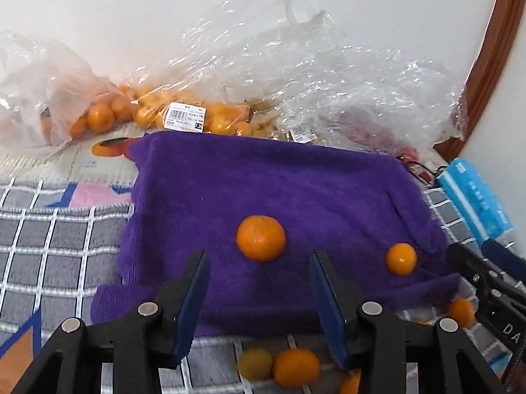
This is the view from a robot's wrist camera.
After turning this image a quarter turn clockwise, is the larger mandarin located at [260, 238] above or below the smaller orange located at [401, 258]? above
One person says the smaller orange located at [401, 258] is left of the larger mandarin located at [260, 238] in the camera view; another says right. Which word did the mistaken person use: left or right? left
